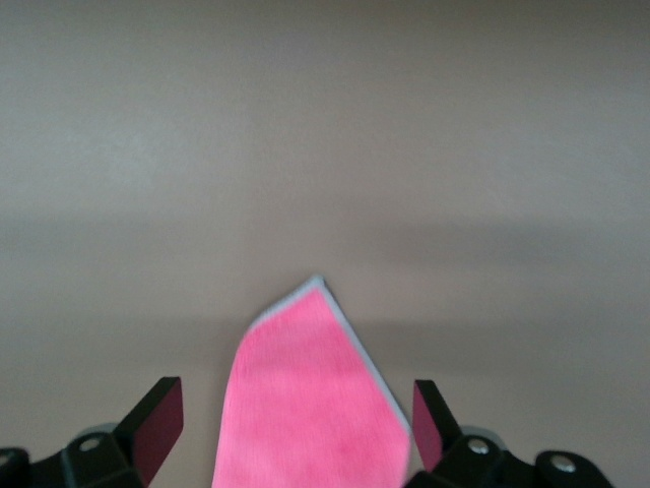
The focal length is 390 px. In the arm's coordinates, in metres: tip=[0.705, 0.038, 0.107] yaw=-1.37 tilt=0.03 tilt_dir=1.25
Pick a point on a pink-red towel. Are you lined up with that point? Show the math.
Pink-red towel: at (312, 417)
Where the gripper would land: (314, 315)
Offset right in the image ~ -0.003 m
Offset up in the image ~ -0.076 m
Image right, in the arm's axes = (cos(yaw), sin(yaw)) = (cos(-1.37), sin(-1.37)) = (0.199, -0.980)
Image up, in the arm's axes = (-sin(yaw), cos(yaw)) = (0.980, 0.199)
Move = offset right * image right + offset up * image up = -0.003 * (0.199, -0.980) + (-0.076) * (0.980, 0.199) = (-0.075, -0.012) m
Goal = tip + move = (0.705, 0.038) + (-0.075, -0.012) = (0.630, 0.026) m
Distance to move = sqrt((-0.075)**2 + (-0.012)**2) = 0.076 m
Lined up (within 0.02 m)? 0.076 >= 0.02, so no
